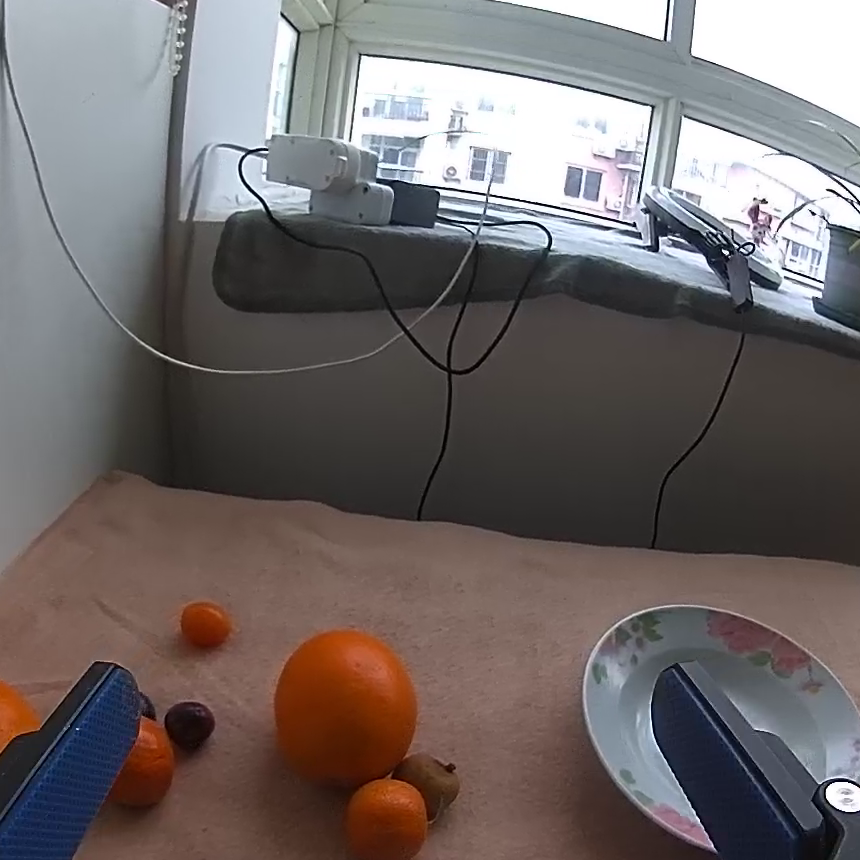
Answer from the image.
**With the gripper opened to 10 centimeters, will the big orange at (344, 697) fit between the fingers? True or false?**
true

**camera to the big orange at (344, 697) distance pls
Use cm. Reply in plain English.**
The depth is 24.3 centimeters.

